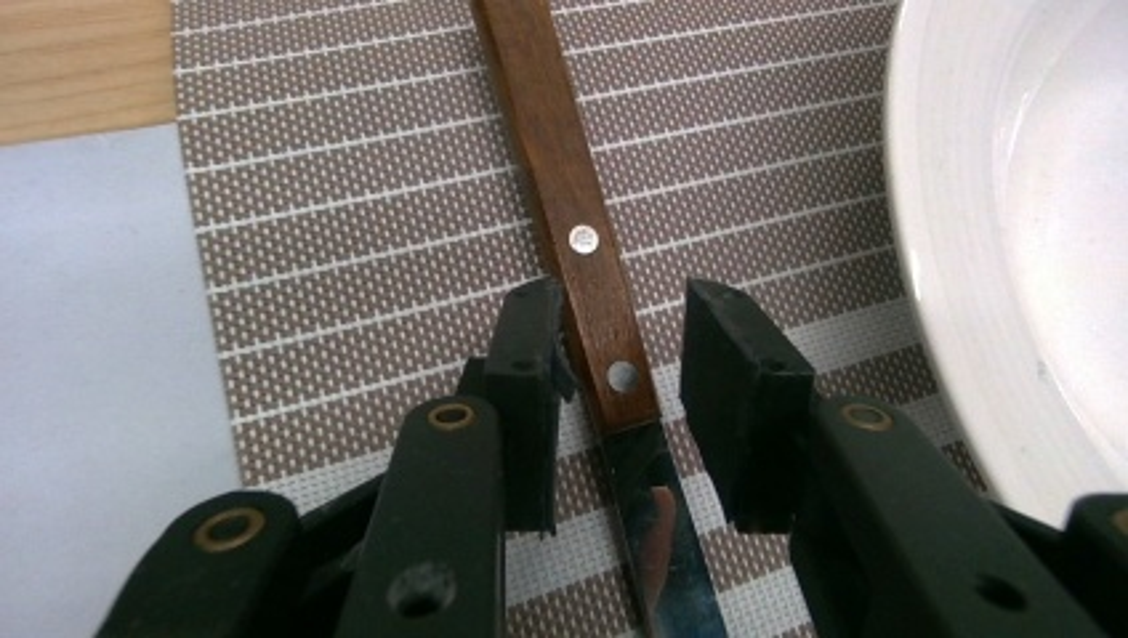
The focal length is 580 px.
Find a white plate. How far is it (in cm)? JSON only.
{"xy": [1009, 70], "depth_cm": 11.7}
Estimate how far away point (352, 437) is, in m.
0.11
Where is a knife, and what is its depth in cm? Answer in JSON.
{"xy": [671, 583], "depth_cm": 10.6}
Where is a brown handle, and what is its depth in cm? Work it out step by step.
Location: (615, 346)
Edge pixels: (535, 219), (601, 200)
Apparent size = sqrt((601 - 535)^2 + (219 - 200)^2) = 69 px
True size ≈ 1.4 cm
Distance = focal length * true size / apparent size = 580 * 1.4 / 69 = 11.8 cm
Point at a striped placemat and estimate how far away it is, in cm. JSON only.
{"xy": [357, 206], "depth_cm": 11.8}
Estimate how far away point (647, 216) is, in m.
0.13
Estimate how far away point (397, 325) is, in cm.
11.3
